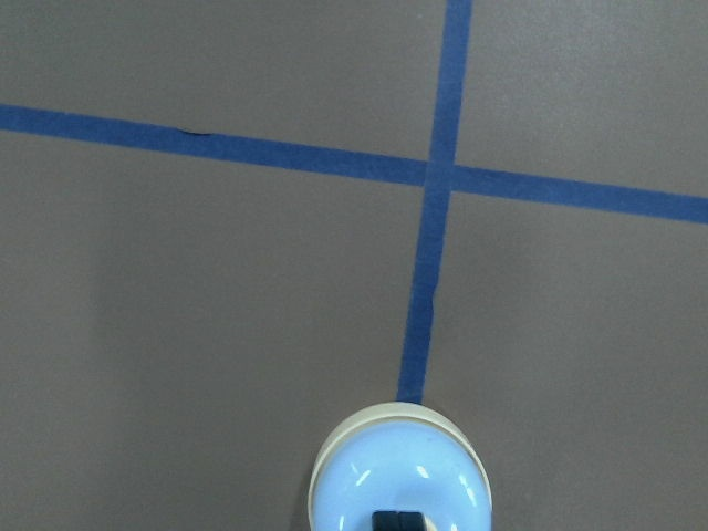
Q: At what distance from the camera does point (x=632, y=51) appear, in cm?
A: About 19.6 centimeters
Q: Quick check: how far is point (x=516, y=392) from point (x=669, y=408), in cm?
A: About 5.9 centimeters
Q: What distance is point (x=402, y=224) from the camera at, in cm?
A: About 19.8 centimeters
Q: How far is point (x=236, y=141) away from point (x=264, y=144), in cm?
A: About 1.1 centimeters
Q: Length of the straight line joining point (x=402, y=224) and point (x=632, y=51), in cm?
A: About 11.1 centimeters
